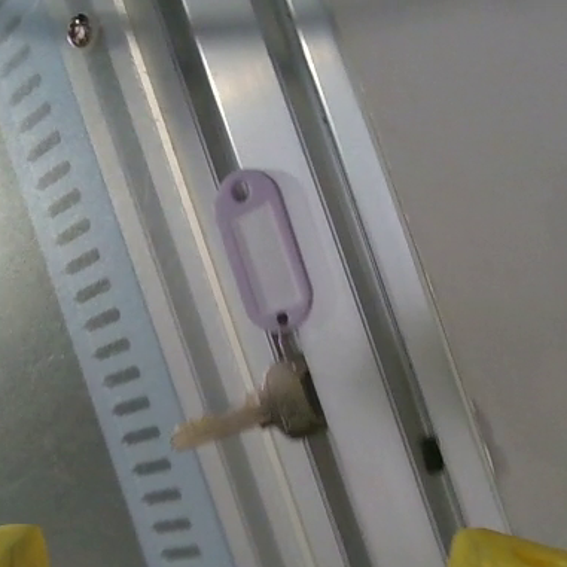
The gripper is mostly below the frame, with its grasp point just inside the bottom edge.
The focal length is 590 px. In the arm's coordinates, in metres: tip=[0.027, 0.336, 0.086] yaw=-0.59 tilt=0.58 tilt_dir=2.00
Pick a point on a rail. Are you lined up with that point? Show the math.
Rail: at (392, 360)
Spot straight below the gripper: (384, 426)
Error right in the picture ≈ 0.001 m
Error up in the picture ≈ 0.019 m
Picture right, in the arm's axes = (cos(yaw), sin(yaw)) = (cos(-0.59), sin(-0.59)) = (0.831, -0.556)
Picture up, in the arm's axes = (-sin(yaw), cos(yaw)) = (0.556, 0.831)
Move = error right × picture right + error up × picture up = 0.001 × (0.831, -0.556) + 0.019 × (0.556, 0.831) = (0.011, 0.015) m
New position = tip + move = (0.027, 0.336) + (0.011, 0.015) = (0.038, 0.351) m
Distance to move = √(0.011² + 0.015²) = 0.019 m
Lined up (within 0.02 m)? 0.019 < 0.02, so yes
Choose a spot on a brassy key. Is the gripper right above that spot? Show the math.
Brassy key: at (265, 409)
Spot straight below the gripper: (384, 426)
Error right in the picture ≈ -0.037 m
Error up in the picture ≈ -0.001 m
Picture right, in the arm's axes = (cos(yaw), sin(yaw)) = (cos(-0.59), sin(-0.59)) = (0.831, -0.556)
Picture up, in the arm's axes = (-sin(yaw), cos(yaw)) = (0.556, 0.831)
Move = error right × picture right + error up × picture up = -0.037 × (0.831, -0.556) + (-0.001) × (0.556, 0.831) = (-0.031, 0.020) m
New position = tip + move = (0.027, 0.336) + (-0.031, 0.020) = (-0.004, 0.356) m
Distance to move = √((-0.031)² + 0.020²) = 0.037 m
Lined up (within 0.02 m)? 0.037 ≥ 0.02, so no
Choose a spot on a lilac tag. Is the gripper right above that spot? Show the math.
Lilac tag: at (264, 264)
Spot straight below the gripper: (384, 426)
Error right in the picture ≈ -0.038 m
Error up in the picture ≈ 0.043 m
Picture right, in the arm's axes = (cos(yaw), sin(yaw)) = (cos(-0.59), sin(-0.59)) = (0.831, -0.556)
Picture up, in the arm's axes = (-sin(yaw), cos(yaw)) = (0.556, 0.831)
Move = error right × picture right + error up × picture up = -0.038 × (0.831, -0.556) + 0.043 × (0.556, 0.831) = (-0.008, 0.057) m
New position = tip + move = (0.027, 0.336) + (-0.008, 0.057) = (0.019, 0.393) m
Distance to move = √((-0.008)² + 0.057²) = 0.058 m
Lined up (within 0.02 m)? 0.058 ≥ 0.02, so no
